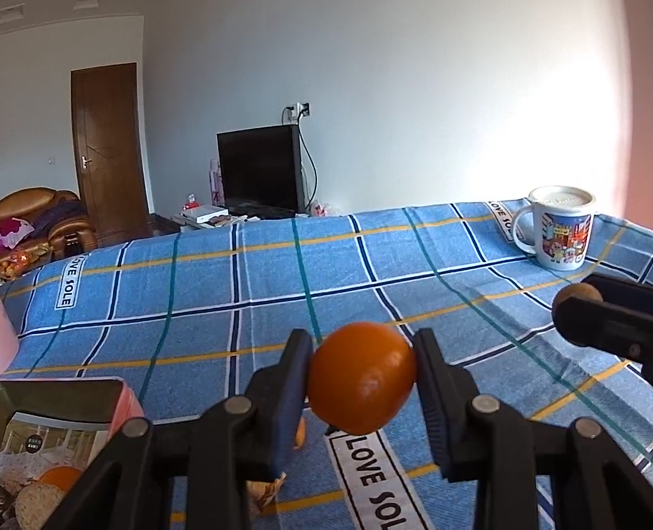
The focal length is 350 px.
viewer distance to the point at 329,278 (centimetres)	39.9
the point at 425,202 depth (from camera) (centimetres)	137.3
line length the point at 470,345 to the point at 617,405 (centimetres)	13.7
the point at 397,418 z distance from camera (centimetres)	21.1
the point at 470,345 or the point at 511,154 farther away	point at 511,154
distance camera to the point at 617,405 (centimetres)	16.6
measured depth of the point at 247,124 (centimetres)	209.4
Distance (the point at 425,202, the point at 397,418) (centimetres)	126.7
